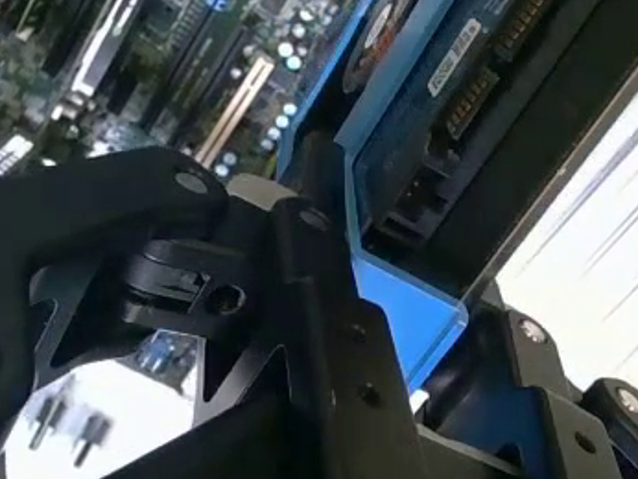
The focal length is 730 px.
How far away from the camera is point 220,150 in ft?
1.471

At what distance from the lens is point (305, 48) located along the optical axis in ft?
1.382

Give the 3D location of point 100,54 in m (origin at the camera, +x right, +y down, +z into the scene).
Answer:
(-0.107, -0.091, 0.366)

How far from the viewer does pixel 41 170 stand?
9.6 cm

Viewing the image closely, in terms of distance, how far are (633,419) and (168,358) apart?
0.993 feet

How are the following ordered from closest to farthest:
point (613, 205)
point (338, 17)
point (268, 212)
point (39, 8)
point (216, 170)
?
1. point (268, 212)
2. point (338, 17)
3. point (39, 8)
4. point (216, 170)
5. point (613, 205)

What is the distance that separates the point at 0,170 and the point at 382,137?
32.4cm

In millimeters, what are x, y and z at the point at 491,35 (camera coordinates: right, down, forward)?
(28, -34, 119)

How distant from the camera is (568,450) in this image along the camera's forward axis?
8.8 centimetres

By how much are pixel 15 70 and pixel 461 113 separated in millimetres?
385

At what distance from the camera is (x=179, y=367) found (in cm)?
37.7

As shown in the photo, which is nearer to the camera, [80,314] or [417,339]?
[80,314]

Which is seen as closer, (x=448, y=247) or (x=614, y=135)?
(x=448, y=247)

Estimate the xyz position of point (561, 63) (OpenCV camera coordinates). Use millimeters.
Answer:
(39, -29, 116)

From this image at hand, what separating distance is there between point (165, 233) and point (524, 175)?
61mm

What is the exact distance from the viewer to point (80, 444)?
58.0cm

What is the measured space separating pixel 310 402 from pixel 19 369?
29mm

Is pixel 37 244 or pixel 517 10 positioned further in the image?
pixel 517 10

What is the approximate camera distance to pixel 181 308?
103 millimetres

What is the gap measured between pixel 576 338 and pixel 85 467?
400 mm

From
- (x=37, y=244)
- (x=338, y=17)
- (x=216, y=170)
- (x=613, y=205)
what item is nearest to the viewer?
(x=37, y=244)

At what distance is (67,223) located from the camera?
8.9cm

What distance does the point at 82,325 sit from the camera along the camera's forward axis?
96mm
